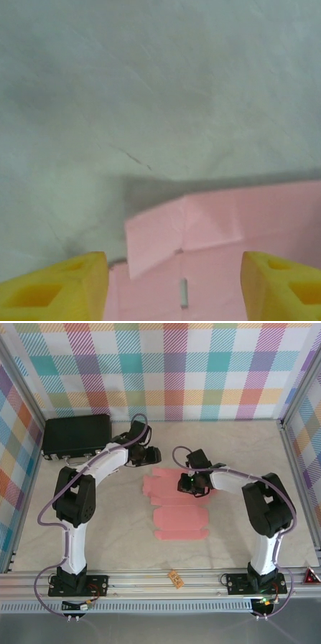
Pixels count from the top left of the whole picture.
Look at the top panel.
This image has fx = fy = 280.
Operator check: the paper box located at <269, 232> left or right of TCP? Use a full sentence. Compared with the jaws, the paper box located at <269, 232> is off to the right.
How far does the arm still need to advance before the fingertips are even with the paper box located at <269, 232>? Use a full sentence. In the pointing direction, the distance still to close between the jaws and the paper box located at <269, 232> is 9.5 cm.
